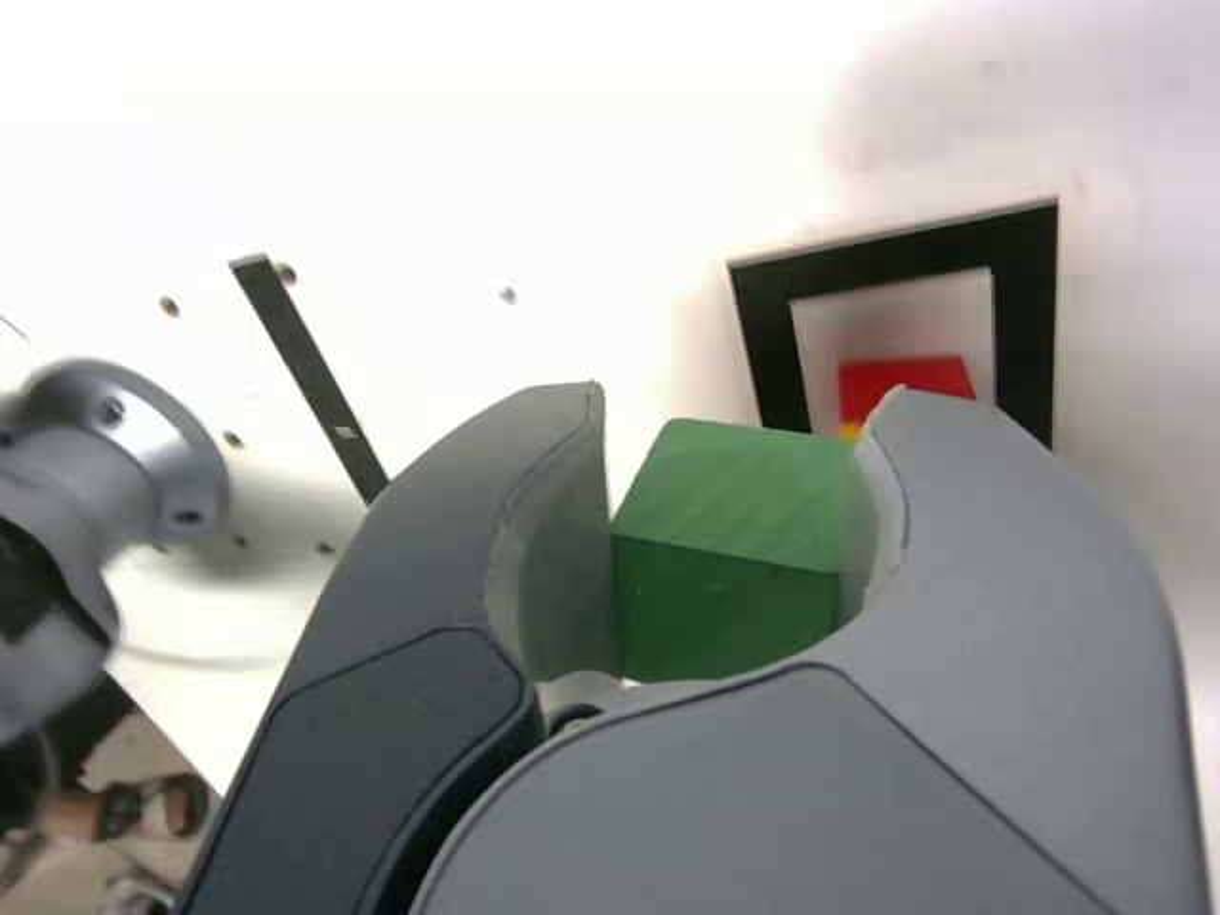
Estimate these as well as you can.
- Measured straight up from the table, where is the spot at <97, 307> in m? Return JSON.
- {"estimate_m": 0.000}
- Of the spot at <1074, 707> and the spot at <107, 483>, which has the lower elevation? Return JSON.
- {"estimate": "spot at <107, 483>"}
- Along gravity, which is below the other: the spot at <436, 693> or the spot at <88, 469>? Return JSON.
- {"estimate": "spot at <88, 469>"}
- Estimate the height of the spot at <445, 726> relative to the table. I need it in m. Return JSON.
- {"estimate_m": 0.206}
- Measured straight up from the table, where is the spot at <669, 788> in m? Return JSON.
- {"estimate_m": 0.211}
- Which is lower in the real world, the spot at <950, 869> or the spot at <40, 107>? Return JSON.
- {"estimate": "spot at <40, 107>"}
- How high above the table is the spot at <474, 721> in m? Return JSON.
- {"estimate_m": 0.205}
